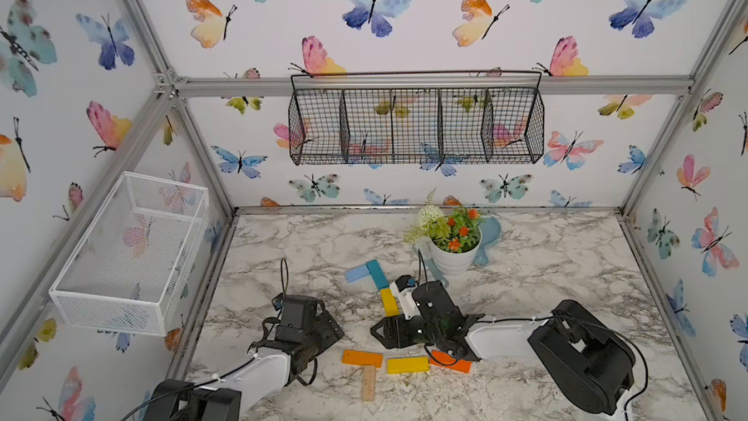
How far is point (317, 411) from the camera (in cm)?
87.5
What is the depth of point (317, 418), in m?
0.863
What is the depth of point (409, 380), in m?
0.913
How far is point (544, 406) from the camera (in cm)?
88.0
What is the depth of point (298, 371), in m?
0.682
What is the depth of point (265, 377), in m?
0.590
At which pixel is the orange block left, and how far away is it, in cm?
(348, 356), 93.8 cm
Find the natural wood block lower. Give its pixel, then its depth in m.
(368, 391), 0.883 m
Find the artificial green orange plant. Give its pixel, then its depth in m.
(458, 231), 0.984 m
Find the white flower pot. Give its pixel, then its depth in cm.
(456, 264), 103.6 cm
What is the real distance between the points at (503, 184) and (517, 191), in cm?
5.1
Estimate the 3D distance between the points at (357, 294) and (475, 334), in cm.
41.8
